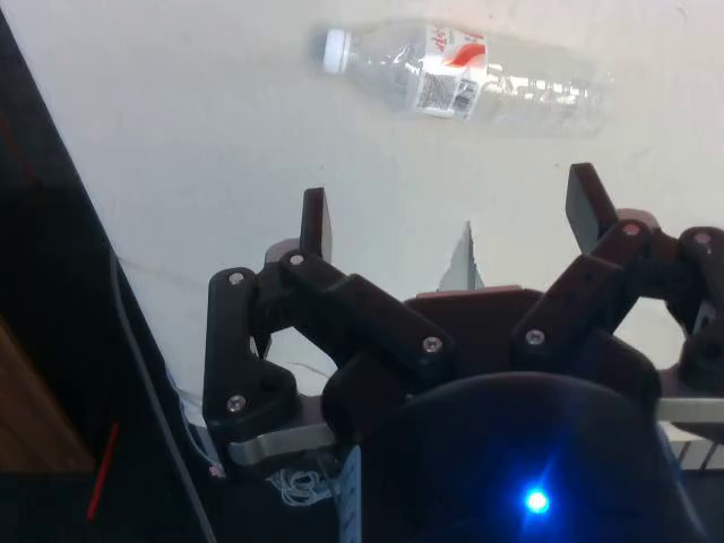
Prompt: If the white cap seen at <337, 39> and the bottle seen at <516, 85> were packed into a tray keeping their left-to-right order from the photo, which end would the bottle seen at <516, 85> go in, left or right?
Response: right

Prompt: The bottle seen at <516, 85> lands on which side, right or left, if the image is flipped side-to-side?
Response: left

